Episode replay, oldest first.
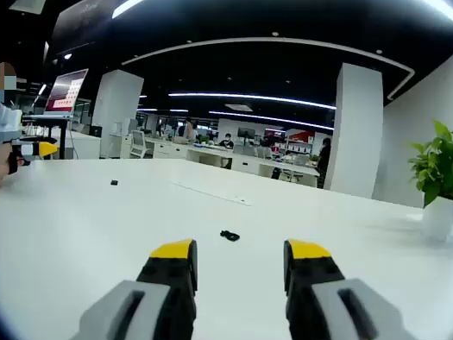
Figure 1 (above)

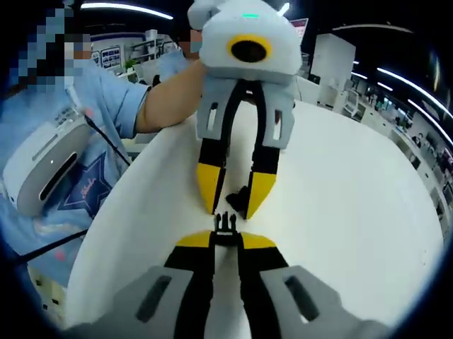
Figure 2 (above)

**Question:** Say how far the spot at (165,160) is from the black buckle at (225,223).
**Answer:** ~0.12 metres.

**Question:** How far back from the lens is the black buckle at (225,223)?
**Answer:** ~0.13 metres.

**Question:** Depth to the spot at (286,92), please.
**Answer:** ~0.09 metres.

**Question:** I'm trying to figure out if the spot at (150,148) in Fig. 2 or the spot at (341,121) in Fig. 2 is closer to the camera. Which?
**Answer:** The spot at (150,148) in Fig. 2.

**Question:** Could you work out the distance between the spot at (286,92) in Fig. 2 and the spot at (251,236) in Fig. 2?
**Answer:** ~0.11 metres.

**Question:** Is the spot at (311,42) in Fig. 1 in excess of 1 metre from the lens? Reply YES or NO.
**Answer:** YES.

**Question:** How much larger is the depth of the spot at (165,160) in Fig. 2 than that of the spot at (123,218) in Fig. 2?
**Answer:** ~0.07 metres.

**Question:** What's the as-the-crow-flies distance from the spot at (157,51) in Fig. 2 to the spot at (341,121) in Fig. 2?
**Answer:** ~4.72 metres.

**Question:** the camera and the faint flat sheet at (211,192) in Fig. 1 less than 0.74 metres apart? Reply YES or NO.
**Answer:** YES.

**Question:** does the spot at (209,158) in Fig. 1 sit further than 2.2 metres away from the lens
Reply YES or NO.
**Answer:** YES.

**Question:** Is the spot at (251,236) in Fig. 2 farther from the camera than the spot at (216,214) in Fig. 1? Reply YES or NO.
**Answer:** NO.

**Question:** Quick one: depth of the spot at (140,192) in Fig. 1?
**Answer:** ~0.43 metres.

